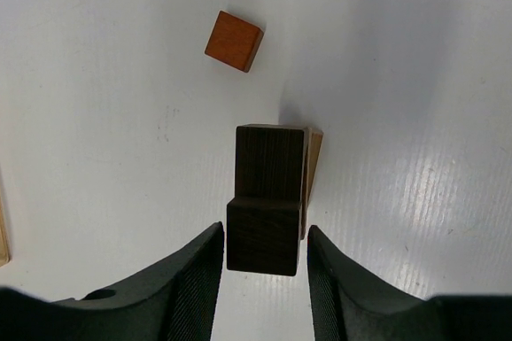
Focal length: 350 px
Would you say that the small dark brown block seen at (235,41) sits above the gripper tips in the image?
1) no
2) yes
2)
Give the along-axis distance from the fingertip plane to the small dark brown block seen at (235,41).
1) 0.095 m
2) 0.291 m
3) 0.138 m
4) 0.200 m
3)
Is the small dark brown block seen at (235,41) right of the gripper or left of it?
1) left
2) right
1)
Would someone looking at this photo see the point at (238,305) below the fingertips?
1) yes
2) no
1)
